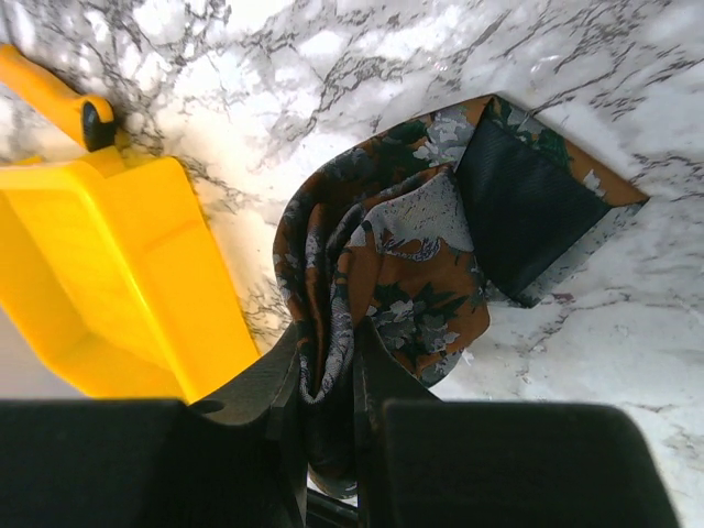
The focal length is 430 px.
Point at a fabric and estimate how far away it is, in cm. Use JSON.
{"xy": [372, 242], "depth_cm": 13.7}
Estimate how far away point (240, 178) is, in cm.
22.8
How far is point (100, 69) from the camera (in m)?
0.249
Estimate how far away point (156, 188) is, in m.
0.235
